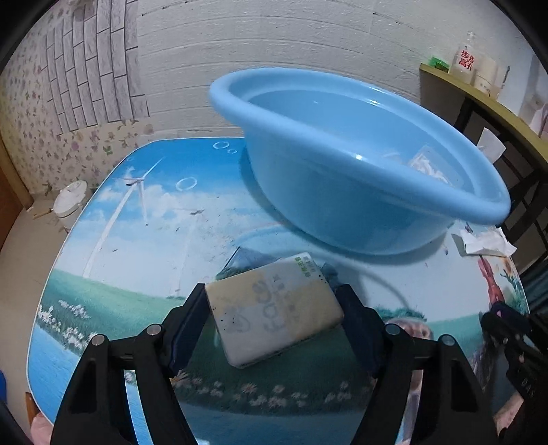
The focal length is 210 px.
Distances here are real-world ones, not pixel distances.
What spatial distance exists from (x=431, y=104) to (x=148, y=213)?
834 millimetres

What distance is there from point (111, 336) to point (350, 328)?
14.3cm

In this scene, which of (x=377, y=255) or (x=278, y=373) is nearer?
(x=278, y=373)

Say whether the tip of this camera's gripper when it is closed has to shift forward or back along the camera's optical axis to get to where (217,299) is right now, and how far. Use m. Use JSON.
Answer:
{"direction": "back", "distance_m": 0.031}

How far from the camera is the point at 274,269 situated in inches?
4.42

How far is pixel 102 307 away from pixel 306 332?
5.37 inches

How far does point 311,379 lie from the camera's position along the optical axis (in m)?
0.094

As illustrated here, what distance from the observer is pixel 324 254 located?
0.487 ft

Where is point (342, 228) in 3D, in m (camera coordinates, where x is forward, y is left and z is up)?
(0.117, -0.040, 0.002)

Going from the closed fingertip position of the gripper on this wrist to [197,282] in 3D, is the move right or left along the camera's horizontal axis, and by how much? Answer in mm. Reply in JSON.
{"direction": "left", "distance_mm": 49}

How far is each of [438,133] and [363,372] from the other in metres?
0.250

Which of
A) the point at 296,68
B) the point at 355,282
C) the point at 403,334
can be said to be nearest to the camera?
the point at 403,334

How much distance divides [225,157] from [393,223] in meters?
0.189

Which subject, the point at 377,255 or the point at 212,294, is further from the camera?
the point at 377,255

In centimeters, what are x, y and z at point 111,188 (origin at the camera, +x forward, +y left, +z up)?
(18.3, 18.4, 5.0)

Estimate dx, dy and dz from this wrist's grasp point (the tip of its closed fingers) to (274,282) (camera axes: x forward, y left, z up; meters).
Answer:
(-0.023, -0.001, 0.009)

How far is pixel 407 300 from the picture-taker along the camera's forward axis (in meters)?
0.127

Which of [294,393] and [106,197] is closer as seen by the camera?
[294,393]

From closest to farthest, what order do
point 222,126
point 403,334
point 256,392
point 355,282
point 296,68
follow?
point 403,334 → point 256,392 → point 355,282 → point 296,68 → point 222,126

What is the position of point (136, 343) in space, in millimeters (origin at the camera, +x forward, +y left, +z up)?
(60, 53, -43)

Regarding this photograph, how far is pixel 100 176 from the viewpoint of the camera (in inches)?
30.66

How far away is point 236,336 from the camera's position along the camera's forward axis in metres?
0.089

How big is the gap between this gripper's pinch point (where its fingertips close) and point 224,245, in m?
0.047

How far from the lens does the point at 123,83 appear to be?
45.0 cm

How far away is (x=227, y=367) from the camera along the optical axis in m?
0.096

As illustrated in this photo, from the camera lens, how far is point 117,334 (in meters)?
0.096

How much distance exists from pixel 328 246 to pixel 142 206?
0.166 metres
